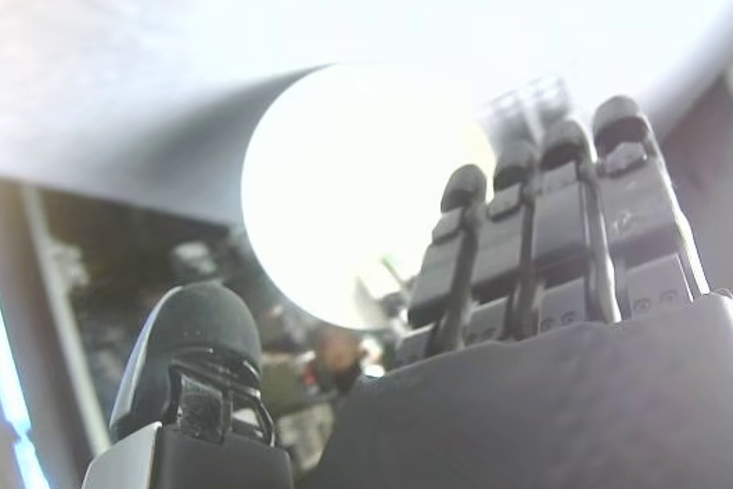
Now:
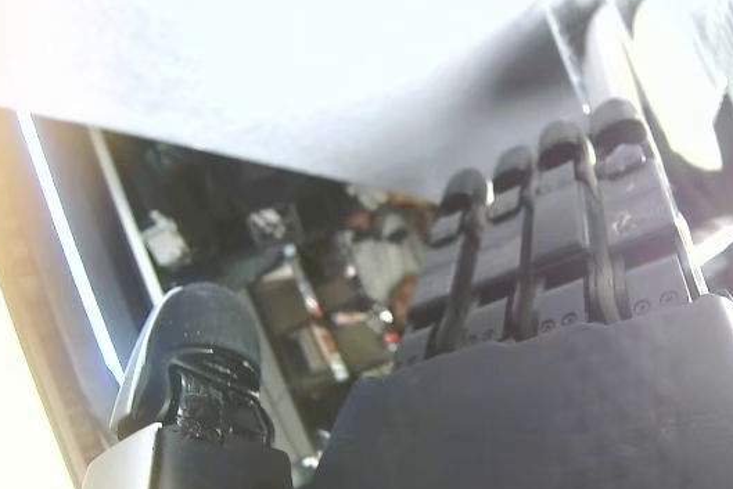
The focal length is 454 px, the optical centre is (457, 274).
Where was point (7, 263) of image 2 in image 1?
out of view
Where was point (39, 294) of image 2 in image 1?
out of view
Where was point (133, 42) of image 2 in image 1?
[98, 120]
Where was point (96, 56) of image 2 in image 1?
[59, 128]
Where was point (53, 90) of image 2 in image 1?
[9, 153]
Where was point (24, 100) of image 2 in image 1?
out of view
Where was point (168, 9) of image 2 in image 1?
[137, 98]
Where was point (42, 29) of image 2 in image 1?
[12, 106]
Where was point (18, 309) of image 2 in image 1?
out of view
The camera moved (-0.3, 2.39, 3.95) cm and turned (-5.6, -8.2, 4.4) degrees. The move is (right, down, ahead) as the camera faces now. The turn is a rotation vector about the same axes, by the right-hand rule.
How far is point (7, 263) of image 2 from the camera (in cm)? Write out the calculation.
In image 1: out of view, so can't triangulate
Depth by eye ~ 43.3 cm
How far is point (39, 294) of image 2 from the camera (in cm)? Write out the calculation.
In image 1: out of view, so can't triangulate
Depth by eye ~ 44.5 cm
